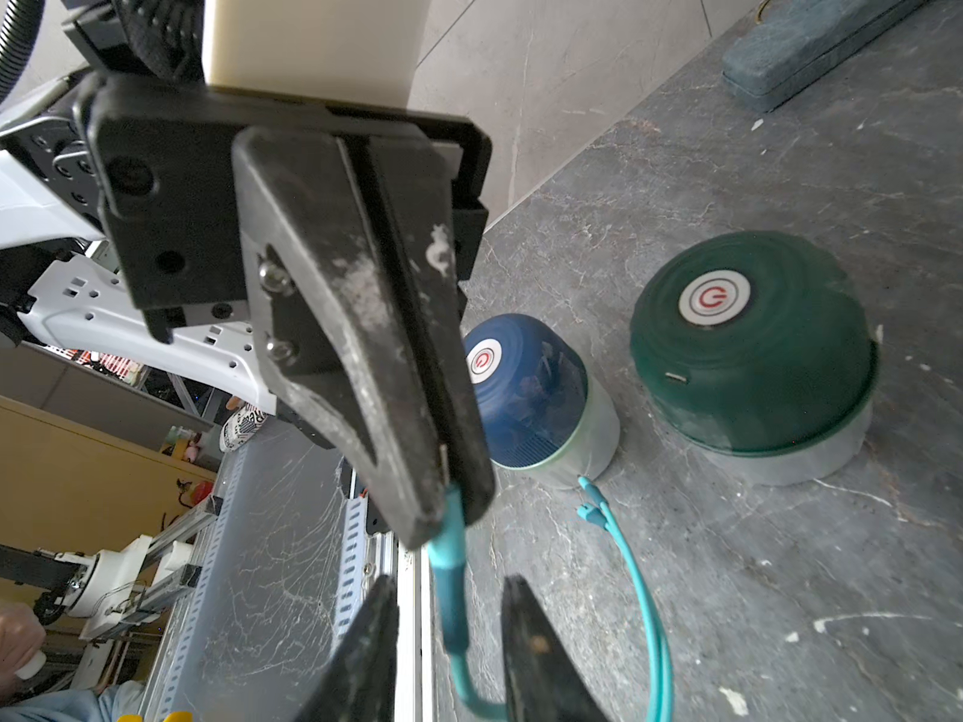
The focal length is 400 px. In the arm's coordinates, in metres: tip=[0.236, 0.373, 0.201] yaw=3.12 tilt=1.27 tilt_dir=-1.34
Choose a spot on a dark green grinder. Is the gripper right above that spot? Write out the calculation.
Dark green grinder: pixel (753, 350)
Going straight down, the gripper lands at: (690, 676)
Error right in the image: about 0.083 m
Error up in the image: about 0.081 m
Image right, in the arm's axes = (cos(yaw), sin(yaw)) = (cos(3.12), sin(3.12)) = (-1.000, 0.022)
Image up, in the arm's axes = (-sin(yaw), cos(yaw)) = (-0.022, -1.000)
Move = error right * image right + error up * image up = 0.083 * (-1.000, 0.022) + 0.081 * (-0.022, -1.000) = (-0.085, -0.079) m
Goal = tip + move = (0.236, 0.373) + (-0.085, -0.079) = (0.151, 0.294) m
Length of the move = sqrt((-0.085)^2 + (-0.079)^2) = 0.116 m
Lined up (within 0.02 m)? 0.116 >= 0.02, so no
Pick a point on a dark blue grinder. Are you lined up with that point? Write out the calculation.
Dark blue grinder: pixel (527, 386)
Going straight down, the gripper lands at: (690, 676)
Error right in the image: about -0.016 m
Error up in the image: about 0.116 m
Image right, in the arm's axes = (cos(yaw), sin(yaw)) = (cos(3.12), sin(3.12)) = (-1.000, 0.022)
Image up, in the arm's axes = (-sin(yaw), cos(yaw)) = (-0.022, -1.000)
Move = error right * image right + error up * image up = -0.016 * (-1.000, 0.022) + 0.116 * (-0.022, -1.000) = (0.013, -0.116) m
Goal = tip + move = (0.236, 0.373) + (0.013, -0.116) = (0.249, 0.257) m
Length of the move = sqrt(0.013^2 + (-0.116)^2) = 0.117 m
Lined up (within 0.02 m)? 0.117 >= 0.02, so no
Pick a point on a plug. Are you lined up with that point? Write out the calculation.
Plug: pixel (452, 594)
Going straight down, the gripper lands at: (690, 676)
Error right in the image: about 0.011 m, after correcting for the viewing angle (in raw pixels, the point is left of the landing spot)
Error up in the image: about -0.005 m, after correcting for the viewing angle (in raw pixels, the point is above the landing spot)
Image right, in the arm's axes = (cos(yaw), sin(yaw)) = (cos(3.12), sin(3.12)) = (-1.000, 0.022)
Image up, in the arm's axes = (-sin(yaw), cos(yaw)) = (-0.022, -1.000)
Move = error right * image right + error up * image up = 0.011 * (-1.000, 0.022) + (-0.005) * (-0.022, -1.000) = (-0.011, 0.005) m
Goal = tip + move = (0.236, 0.373) + (-0.011, 0.005) = (0.225, 0.378) m
Length of the move = sqrt((-0.011)^2 + 0.005^2) = 0.012 m
Lined up (within 0.02 m)? 0.012 < 0.02, so yes
